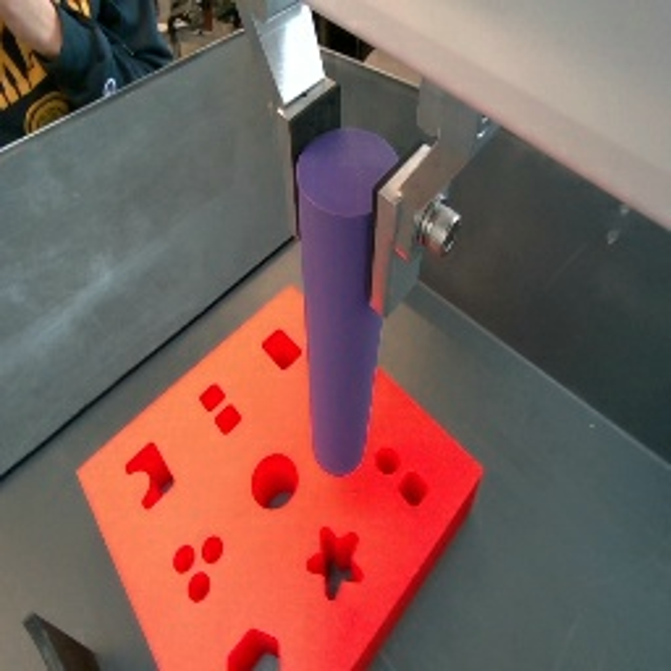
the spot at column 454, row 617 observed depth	29.9 centimetres
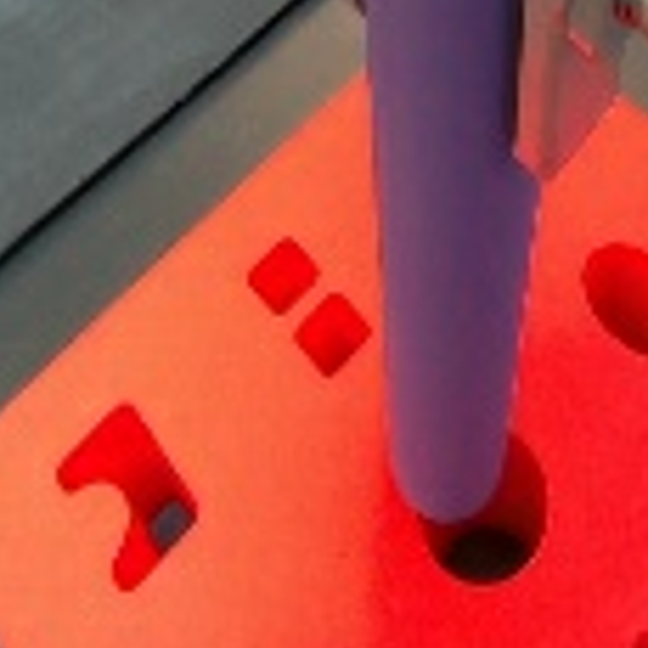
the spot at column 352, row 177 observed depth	29.6 centimetres
